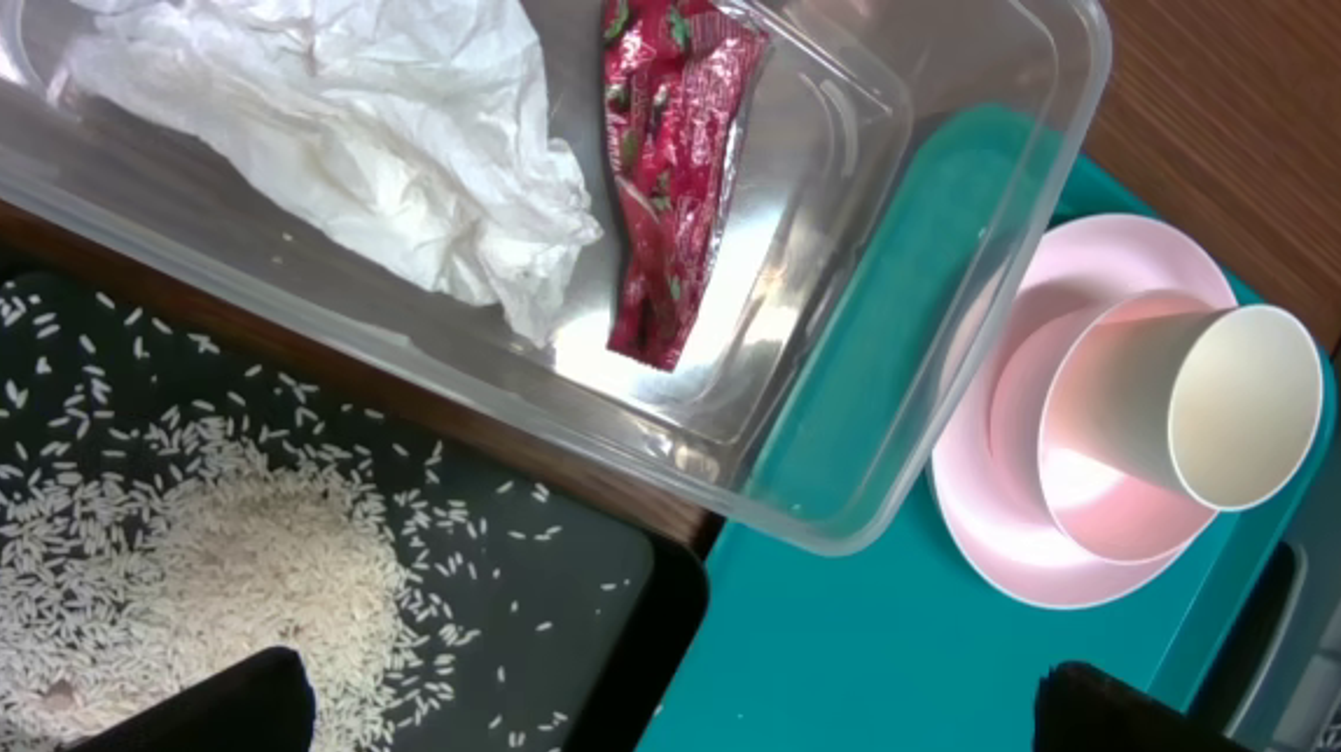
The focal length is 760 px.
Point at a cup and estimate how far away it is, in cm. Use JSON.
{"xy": [1185, 400], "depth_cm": 28.8}
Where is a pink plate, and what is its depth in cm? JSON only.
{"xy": [1108, 258], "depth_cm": 34.9}
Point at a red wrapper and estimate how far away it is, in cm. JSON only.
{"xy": [683, 54], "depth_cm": 25.6}
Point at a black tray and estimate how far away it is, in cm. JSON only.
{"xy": [589, 669], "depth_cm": 32.3}
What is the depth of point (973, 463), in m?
0.349
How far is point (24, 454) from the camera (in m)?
0.250
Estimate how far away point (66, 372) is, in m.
0.250
